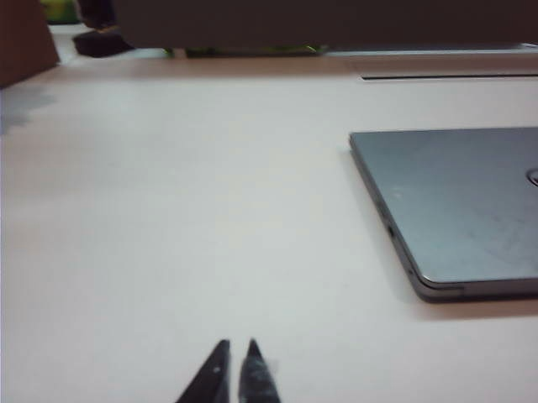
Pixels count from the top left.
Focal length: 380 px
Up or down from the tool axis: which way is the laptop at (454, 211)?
down
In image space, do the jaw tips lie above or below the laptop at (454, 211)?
below
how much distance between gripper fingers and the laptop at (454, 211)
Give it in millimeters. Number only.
271
